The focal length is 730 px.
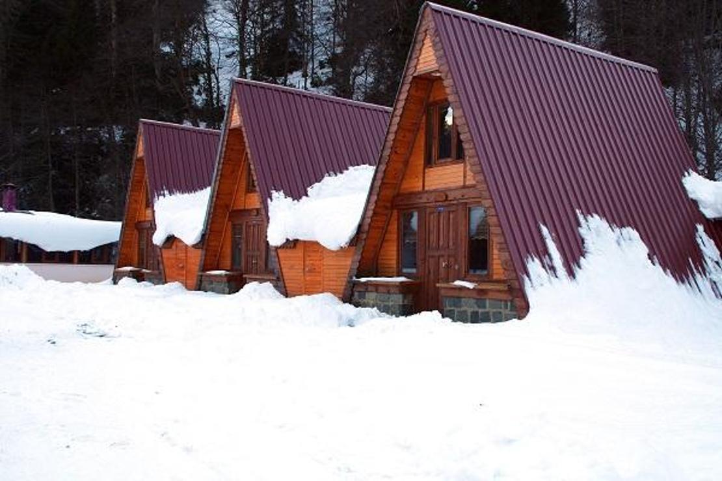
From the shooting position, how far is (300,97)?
21547 mm

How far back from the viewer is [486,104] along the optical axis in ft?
42.5

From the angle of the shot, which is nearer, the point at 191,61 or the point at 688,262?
the point at 688,262

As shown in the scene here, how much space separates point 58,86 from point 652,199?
3726 cm

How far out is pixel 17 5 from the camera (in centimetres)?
4250

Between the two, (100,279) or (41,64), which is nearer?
(100,279)

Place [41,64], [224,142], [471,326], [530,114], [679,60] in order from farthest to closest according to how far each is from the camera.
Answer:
[41,64], [679,60], [224,142], [530,114], [471,326]

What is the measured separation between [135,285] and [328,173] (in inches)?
345

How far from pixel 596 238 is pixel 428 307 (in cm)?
357

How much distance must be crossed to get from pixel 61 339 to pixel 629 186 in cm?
1046

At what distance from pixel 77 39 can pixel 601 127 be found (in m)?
36.8

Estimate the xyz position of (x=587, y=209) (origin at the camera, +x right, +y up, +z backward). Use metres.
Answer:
(4.00, 0.55, -12.95)

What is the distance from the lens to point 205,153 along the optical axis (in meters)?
28.0

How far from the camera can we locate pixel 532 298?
1105 centimetres

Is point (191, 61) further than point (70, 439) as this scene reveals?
Yes

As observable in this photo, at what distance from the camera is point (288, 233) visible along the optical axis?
17.6 meters

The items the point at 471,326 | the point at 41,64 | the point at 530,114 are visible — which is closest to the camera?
the point at 471,326

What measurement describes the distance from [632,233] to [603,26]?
2553cm

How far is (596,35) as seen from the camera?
3675 cm

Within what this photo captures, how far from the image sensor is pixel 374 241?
15.6 m

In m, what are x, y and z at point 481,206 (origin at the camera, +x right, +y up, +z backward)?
(2.23, 0.63, -13.56)

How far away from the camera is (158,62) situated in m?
43.3

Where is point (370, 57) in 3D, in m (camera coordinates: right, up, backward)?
(0.51, 9.99, -39.91)
